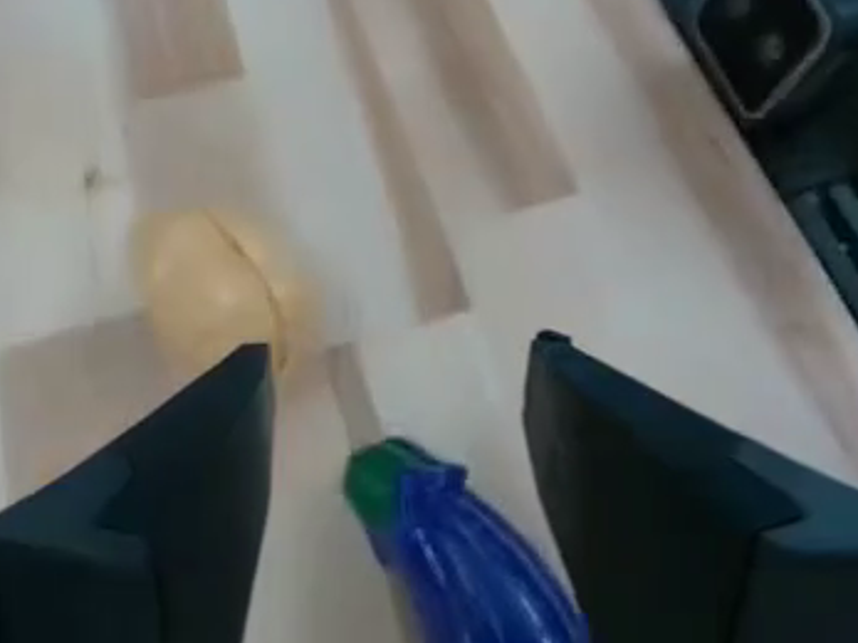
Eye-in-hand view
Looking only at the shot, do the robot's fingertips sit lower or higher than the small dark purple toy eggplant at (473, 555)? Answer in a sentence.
The robot's fingertips are higher in the shot.
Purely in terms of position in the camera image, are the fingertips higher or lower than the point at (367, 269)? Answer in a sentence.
In the camera image, the fingertips appear lower than the point at (367, 269).
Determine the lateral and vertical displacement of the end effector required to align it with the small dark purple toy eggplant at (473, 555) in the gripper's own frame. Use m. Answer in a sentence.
The in-plane displacement from the gripper axis to the small dark purple toy eggplant at (473, 555) amounts to 0.023 m right and 0.070 m down.
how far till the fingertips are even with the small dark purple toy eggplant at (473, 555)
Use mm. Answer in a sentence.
Measured along the approach axis, the fingertips are short of the small dark purple toy eggplant at (473, 555) by 44 mm.
